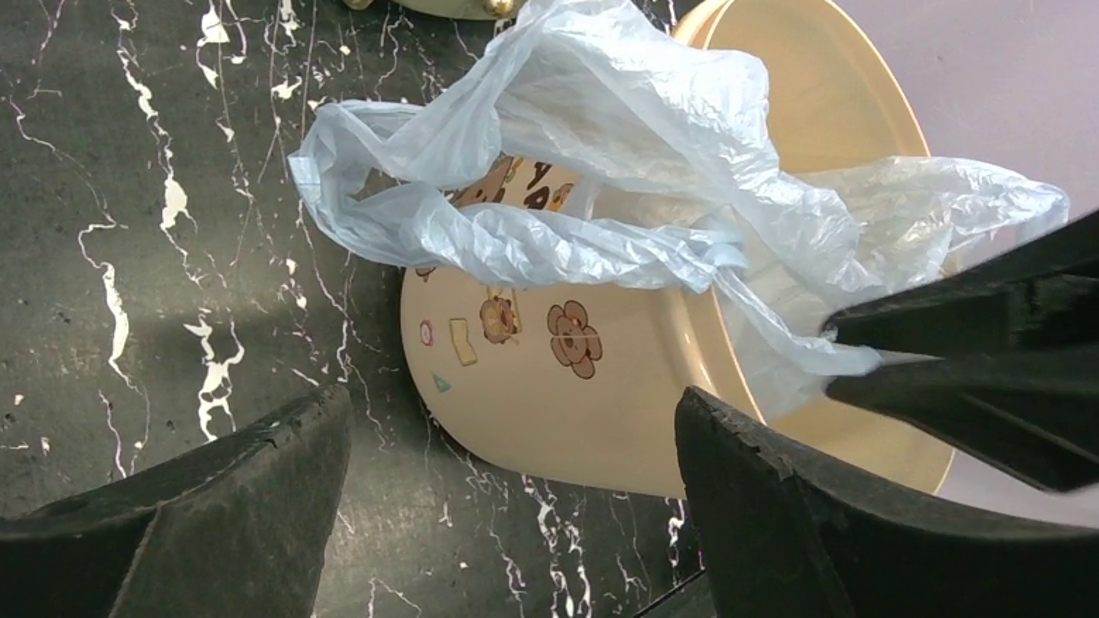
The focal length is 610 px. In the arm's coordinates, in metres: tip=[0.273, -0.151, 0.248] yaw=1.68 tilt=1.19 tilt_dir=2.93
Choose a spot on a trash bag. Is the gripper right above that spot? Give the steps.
Trash bag: at (587, 96)
Spot straight below the gripper: (249, 424)
Offset right in the image ≈ 0.007 m
Offset up in the image ≈ 0.074 m
Image right, in the arm's axes = (cos(yaw), sin(yaw)) = (cos(1.68), sin(1.68)) = (-0.109, 0.994)
Image up, in the arm's axes = (-sin(yaw), cos(yaw)) = (-0.994, -0.109)
Move = offset right × image right + offset up × image up = 0.007 × (-0.109, 0.994) + 0.074 × (-0.994, -0.109) = (-0.074, -0.001) m
Goal = tip + move = (0.273, -0.151) + (-0.074, -0.001) = (0.199, -0.152) m
Length of the move = √((-0.074)² + (-0.001)²) = 0.074 m
Lined up (within 0.02 m)? 0.074 ≥ 0.02, so no
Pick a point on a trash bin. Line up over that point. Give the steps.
Trash bin: at (555, 367)
Spot straight below the gripper: (249, 424)
Offset right in the image ≈ 0.079 m
Offset up in the image ≈ 0.022 m
Image right, in the arm's axes = (cos(yaw), sin(yaw)) = (cos(1.68), sin(1.68)) = (-0.109, 0.994)
Image up, in the arm's axes = (-sin(yaw), cos(yaw)) = (-0.994, -0.109)
Move = offset right × image right + offset up × image up = 0.079 × (-0.109, 0.994) + 0.022 × (-0.994, -0.109) = (-0.030, 0.076) m
Goal = tip + move = (0.273, -0.151) + (-0.030, 0.076) = (0.243, -0.075) m
Length of the move = √((-0.030)² + 0.076²) = 0.082 m
Lined up already (within 0.02 m)? 0.082 ≥ 0.02, so no
